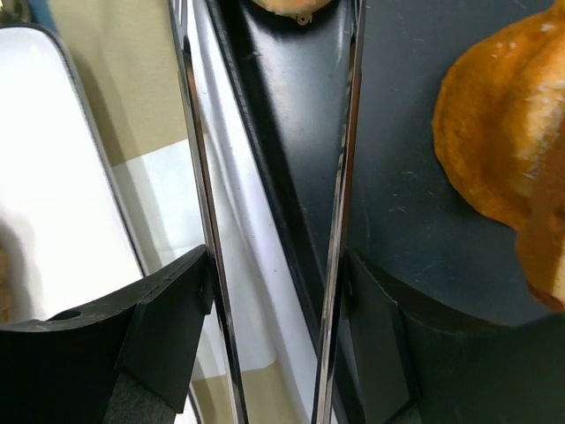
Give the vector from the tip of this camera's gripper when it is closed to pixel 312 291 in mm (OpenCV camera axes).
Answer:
(19, 29, 55)

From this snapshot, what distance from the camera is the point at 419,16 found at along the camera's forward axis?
18.8 cm

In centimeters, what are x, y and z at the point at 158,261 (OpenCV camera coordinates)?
(-7.4, 2.9, 19.5)

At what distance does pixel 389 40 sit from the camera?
0.190m

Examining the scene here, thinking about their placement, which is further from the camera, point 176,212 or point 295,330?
point 295,330

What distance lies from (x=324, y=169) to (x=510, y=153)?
94 millimetres

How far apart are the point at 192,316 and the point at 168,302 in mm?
26

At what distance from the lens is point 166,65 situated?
0.184 meters

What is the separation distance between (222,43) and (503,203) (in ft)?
0.532

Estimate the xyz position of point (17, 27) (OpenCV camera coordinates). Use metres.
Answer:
(-0.131, -0.087, 0.164)

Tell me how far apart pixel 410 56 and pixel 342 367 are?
18.7cm

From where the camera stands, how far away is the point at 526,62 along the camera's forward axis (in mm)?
131

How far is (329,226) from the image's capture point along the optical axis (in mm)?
205

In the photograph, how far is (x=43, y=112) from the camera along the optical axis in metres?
0.180

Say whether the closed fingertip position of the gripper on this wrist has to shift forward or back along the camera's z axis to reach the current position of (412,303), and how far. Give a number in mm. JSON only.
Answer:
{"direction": "back", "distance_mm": 63}

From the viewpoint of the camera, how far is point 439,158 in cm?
19.6

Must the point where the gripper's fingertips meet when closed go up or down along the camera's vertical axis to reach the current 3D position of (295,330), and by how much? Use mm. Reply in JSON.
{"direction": "down", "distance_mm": 56}

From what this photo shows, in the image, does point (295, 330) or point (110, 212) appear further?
point (295, 330)

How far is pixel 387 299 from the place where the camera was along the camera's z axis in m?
0.087

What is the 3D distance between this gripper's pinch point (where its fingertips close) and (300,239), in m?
0.055

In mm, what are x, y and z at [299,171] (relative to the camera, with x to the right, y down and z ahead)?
(5, -22, 200)

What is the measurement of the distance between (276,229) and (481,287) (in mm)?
131

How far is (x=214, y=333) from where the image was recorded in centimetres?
20.5

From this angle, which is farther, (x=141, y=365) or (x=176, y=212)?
(x=176, y=212)

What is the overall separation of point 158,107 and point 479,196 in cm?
17.8
